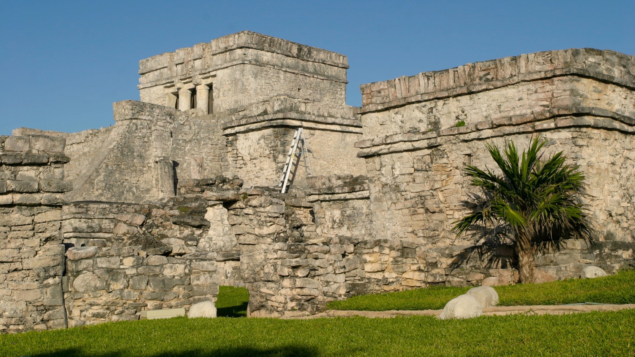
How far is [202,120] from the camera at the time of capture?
65.3 feet

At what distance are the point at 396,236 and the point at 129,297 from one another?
14.3 ft

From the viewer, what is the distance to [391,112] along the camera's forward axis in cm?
1164

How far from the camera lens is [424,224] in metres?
10.9

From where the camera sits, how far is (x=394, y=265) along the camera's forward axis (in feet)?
34.8

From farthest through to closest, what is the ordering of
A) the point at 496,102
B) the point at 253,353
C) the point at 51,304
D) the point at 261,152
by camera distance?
the point at 261,152 > the point at 496,102 > the point at 51,304 > the point at 253,353

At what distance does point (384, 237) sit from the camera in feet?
37.5

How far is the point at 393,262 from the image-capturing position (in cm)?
1061

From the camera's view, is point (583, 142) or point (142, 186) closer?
point (583, 142)

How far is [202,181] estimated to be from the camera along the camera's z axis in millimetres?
13648

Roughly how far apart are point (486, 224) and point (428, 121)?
194 centimetres

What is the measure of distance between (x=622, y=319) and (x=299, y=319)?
12.5 ft

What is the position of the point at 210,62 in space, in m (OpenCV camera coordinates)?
(-3.43, -3.71, 22.45)

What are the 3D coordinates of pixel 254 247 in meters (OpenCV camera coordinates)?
(-0.89, 0.96, 9.84)

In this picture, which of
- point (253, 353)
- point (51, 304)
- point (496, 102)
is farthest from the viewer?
point (496, 102)

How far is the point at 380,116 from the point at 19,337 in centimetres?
652

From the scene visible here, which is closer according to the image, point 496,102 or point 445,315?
point 445,315

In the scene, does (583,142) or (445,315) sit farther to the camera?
(583,142)

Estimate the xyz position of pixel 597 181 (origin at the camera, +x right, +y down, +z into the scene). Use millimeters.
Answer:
(3790, 45, 9516)

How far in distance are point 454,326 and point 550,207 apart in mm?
2717

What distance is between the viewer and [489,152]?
10.4 metres

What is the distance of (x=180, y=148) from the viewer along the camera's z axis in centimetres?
1950

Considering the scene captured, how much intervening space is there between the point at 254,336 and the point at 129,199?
1142cm
